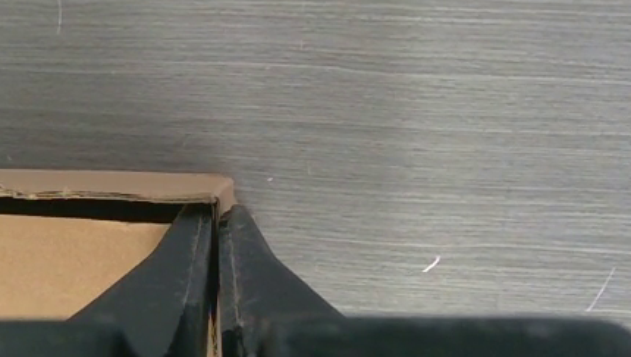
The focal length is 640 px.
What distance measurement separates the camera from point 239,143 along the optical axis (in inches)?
14.37

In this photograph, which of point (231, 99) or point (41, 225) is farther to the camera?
point (231, 99)

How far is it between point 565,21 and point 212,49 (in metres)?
0.203

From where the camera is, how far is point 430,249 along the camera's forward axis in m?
0.371

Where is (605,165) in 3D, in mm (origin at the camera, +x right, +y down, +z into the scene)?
(160, -8, 379)

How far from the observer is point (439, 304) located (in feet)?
1.216

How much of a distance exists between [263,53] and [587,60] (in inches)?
7.24

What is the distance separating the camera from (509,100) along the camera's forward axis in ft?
1.235

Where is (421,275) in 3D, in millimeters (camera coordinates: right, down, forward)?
(58, 54, 370)

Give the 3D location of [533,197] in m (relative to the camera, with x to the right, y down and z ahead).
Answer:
(0.120, 0.010, 0.376)

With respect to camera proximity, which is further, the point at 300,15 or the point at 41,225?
the point at 300,15

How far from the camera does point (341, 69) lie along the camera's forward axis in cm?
37.0

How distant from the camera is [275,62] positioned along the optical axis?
36.8 cm

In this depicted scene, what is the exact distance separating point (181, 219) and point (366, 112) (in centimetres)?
25.3

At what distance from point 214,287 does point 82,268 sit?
0.257ft

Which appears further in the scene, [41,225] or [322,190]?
[322,190]

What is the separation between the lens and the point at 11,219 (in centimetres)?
17.1

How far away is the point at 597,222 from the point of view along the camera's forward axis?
0.378 meters

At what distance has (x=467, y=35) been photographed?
1.232 feet

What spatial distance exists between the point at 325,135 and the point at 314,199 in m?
0.037

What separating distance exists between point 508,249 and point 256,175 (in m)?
0.146
